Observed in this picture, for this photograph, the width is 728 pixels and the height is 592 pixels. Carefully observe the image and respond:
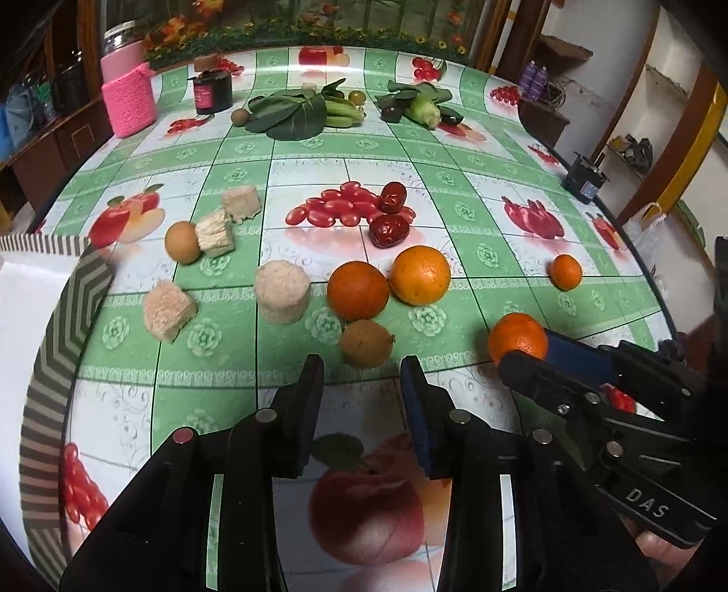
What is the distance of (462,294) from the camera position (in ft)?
0.575

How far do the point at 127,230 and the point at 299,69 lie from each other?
0.412m

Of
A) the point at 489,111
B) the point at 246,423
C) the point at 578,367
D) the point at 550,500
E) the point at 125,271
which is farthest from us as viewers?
the point at 489,111

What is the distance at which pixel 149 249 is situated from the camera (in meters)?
0.158

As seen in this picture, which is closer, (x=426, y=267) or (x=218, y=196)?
(x=426, y=267)

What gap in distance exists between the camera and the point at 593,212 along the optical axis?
309 mm

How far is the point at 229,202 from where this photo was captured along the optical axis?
0.166 m

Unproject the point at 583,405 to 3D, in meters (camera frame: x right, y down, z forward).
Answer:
(0.086, 0.042, 0.077)

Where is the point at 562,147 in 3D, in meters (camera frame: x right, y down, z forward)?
(1.211, -0.903, 1.181)

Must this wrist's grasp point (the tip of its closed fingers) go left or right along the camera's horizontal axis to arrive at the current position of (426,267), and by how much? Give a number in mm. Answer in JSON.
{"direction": "right", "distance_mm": 35}

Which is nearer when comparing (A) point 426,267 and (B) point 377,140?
(A) point 426,267

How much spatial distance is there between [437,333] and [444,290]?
0.083 ft

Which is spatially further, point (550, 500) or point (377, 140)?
point (377, 140)

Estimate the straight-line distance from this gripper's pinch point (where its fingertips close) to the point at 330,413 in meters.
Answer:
0.025

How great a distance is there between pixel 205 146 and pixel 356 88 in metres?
0.294

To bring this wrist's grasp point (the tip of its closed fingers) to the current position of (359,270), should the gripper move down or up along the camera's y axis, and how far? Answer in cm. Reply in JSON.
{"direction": "up", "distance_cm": 4.8}

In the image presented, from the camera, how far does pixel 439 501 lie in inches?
4.11

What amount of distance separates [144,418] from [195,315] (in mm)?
66

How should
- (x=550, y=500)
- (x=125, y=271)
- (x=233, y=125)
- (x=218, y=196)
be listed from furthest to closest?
(x=233, y=125)
(x=218, y=196)
(x=125, y=271)
(x=550, y=500)

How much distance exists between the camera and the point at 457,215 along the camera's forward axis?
0.721 feet

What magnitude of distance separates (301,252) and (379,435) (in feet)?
0.385

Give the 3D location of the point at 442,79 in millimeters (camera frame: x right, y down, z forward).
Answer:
(158, -426, 408)

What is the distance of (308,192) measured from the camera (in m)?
0.207

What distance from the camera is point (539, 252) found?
218 millimetres

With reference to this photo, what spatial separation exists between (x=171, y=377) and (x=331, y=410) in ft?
0.280

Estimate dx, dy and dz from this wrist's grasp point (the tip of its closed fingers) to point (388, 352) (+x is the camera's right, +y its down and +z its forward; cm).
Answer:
(1.4, -0.8, 0.6)

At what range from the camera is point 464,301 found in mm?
172
